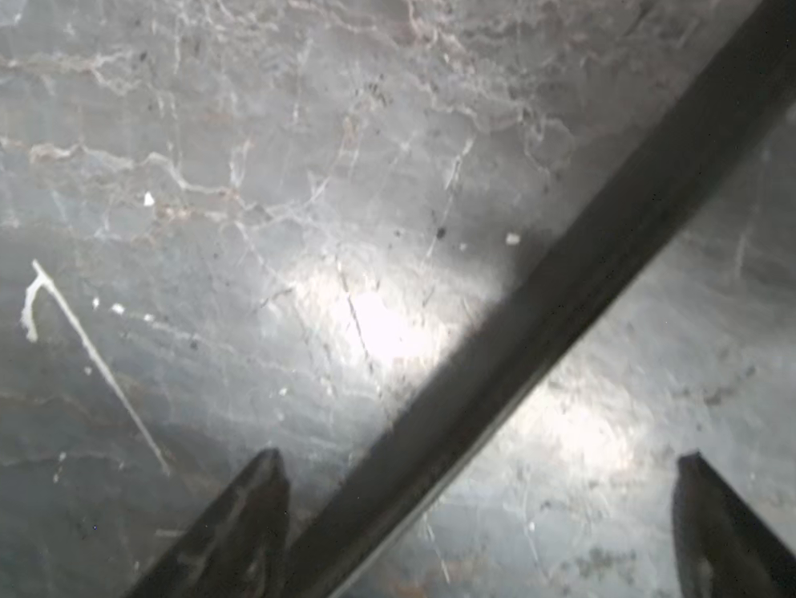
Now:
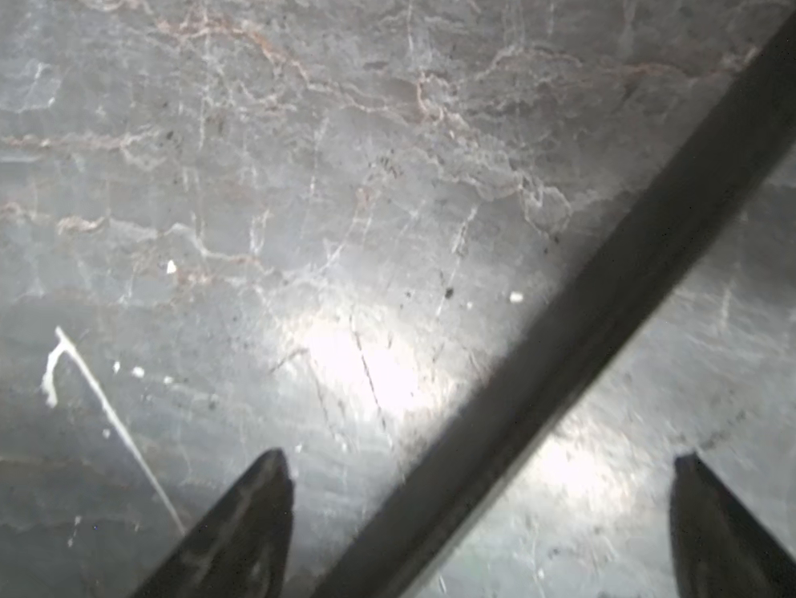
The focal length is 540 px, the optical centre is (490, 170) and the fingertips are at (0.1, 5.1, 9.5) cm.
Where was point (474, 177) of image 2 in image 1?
[469, 107]
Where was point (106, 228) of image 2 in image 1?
[80, 156]
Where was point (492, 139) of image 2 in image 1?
[490, 64]
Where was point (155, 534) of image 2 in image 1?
[140, 472]
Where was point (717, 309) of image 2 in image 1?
[730, 256]
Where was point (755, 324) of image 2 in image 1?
[771, 274]
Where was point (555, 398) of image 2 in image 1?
[532, 362]
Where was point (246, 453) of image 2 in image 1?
[228, 397]
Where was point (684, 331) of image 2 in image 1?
[693, 279]
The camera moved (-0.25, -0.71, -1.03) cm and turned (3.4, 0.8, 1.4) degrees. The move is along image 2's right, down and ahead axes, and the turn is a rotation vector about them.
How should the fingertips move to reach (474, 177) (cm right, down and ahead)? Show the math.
In image 1: (469, 107)
Lens distortion: small, but non-square pixels can throw off triangulation
Estimated depth ≈ 12.6 cm
Right of the camera = (x − centre x) × depth / focal length = (474 − 490) × 12.6 / 540 = -0.4 cm
Down from the camera = (y − centre y) × depth / focal length = (177 − 170) × 12.6 / 540 = 0.2 cm
From the fingertips = (right, down, depth) − fingertips = (-0.4, 0.2, 12.6) − (0.1, 5.1, 9.5) = (-0.5, -4.9, 3.1) cm
Between the fingers? no
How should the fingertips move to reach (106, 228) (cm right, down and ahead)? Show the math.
In image 1: (80, 156)
Lens distortion: small
With the camera's turn undone = (80, 156) rotated by (-3.4, -0.8, -1.4) degrees = (68, 198)
Disparity in x = 68 − 106 = -38 px
Pixels from centre = 68 − 490 = -422 px
Depth = (focal length × move right − pixels from centre × move ahead) / disparity = (540 × (-0.25) − (-422) × (-1.03)) / (-38) = (-135 − 434.66) / (-38) = -569.66 / (-38) = 15.0 cm
Right of the camera = (x − centre x) × depth / focal length = (106 − 490) × 15.0 / 540 = -10.7 cm
Down from the camera = (y − centre y) × depth / focal length = (228 − 170) × 15.0 / 540 = 1.6 cm
From the fingertips = (right, down, depth) − fingertips = (-10.7, 1.6, 15.0) − (0.1, 5.1, 9.5) = (-10.8, -3.5, 5.5) cm
Between the fingers? no
